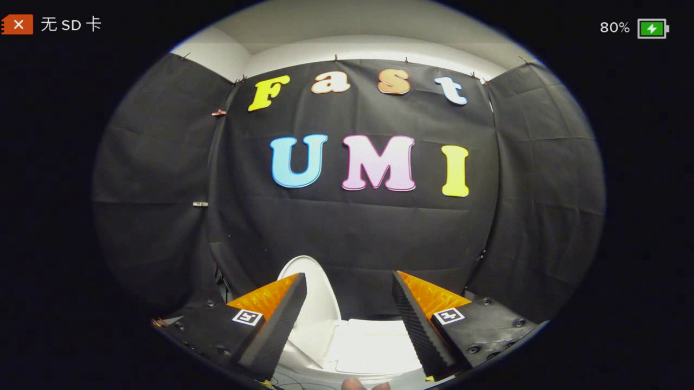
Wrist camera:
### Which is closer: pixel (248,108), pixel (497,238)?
Pixel (497,238)

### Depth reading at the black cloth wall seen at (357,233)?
~893 mm

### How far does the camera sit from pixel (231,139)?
~937 mm

